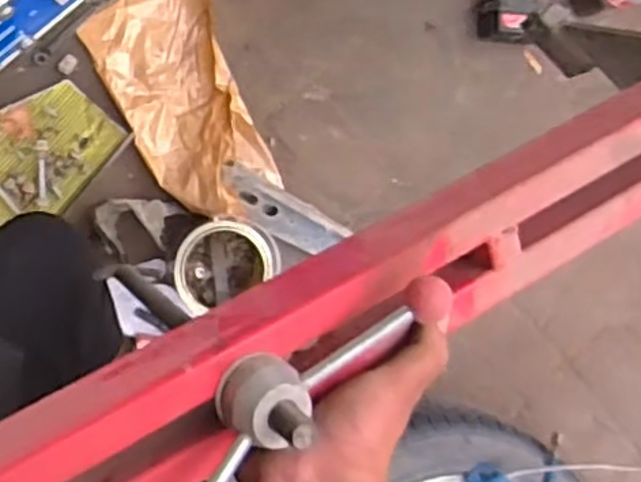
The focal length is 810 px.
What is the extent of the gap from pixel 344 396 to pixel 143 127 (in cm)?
90.5

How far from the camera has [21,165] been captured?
4.077 ft

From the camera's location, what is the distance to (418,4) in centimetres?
138.2

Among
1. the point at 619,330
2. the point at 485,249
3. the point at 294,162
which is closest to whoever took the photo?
the point at 485,249

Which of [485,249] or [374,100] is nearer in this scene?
[485,249]

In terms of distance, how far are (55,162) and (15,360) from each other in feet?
2.314

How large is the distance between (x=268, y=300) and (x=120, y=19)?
0.907 metres

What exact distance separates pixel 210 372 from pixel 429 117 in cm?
104.8

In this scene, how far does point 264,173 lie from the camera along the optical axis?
1.375 meters

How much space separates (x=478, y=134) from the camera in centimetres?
144.4

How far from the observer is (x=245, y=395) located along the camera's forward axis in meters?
0.461

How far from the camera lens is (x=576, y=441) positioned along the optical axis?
1657 millimetres

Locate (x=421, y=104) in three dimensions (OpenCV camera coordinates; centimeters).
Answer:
(17.5, -24.6, 144.0)

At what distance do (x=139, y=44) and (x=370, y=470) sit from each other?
0.973 meters

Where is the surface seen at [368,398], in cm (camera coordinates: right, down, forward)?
(2.5, 8.7, 48.8)

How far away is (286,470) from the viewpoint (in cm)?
47.5

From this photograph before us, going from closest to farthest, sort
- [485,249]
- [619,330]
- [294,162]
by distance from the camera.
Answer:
[485,249] → [294,162] → [619,330]

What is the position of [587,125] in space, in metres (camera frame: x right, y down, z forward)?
(0.180, -0.081, 0.570)

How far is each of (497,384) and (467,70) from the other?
57.5 cm

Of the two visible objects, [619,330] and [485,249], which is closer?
[485,249]

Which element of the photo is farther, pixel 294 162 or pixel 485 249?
pixel 294 162

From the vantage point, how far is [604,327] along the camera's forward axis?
155.5 centimetres

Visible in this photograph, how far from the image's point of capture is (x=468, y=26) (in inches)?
54.52
